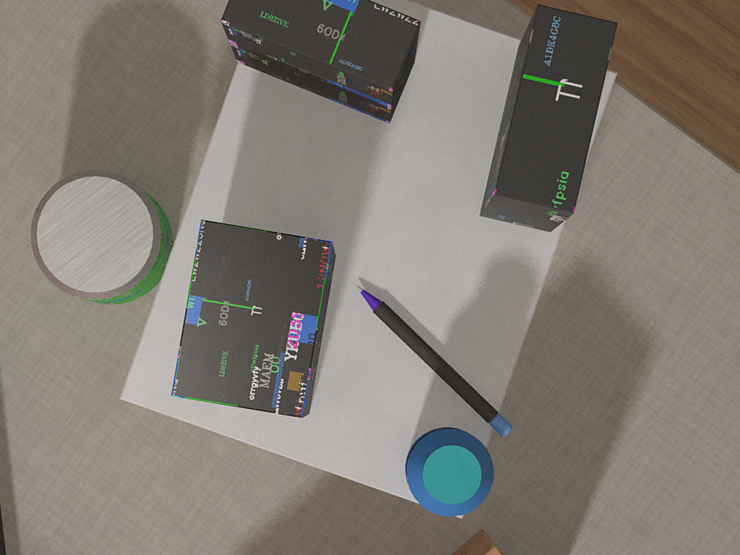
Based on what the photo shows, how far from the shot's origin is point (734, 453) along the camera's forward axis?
1.67 meters

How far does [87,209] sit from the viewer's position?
156.8 centimetres

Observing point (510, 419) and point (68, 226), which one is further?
point (510, 419)

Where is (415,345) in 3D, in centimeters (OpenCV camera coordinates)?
(2.5, 3.7, 150.0)

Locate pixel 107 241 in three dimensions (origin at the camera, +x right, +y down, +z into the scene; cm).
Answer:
(-14.9, -2.1, 156.7)

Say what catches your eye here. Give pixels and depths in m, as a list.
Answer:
- pen [437,364]: 1.500 m

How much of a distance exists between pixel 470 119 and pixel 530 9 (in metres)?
0.94

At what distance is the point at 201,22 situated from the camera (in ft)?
5.52

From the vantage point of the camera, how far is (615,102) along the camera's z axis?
1.68 metres

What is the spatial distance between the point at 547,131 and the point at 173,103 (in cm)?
40.0

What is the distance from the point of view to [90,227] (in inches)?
61.71

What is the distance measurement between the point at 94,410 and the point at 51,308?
0.218 feet

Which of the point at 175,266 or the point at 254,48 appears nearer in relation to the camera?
the point at 254,48

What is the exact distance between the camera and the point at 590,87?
1339mm

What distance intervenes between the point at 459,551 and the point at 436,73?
1.004 feet

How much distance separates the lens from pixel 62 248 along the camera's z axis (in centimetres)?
156.7

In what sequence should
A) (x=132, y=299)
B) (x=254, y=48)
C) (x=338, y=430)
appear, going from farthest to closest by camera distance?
(x=132, y=299)
(x=338, y=430)
(x=254, y=48)

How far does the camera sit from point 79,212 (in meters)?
1.57
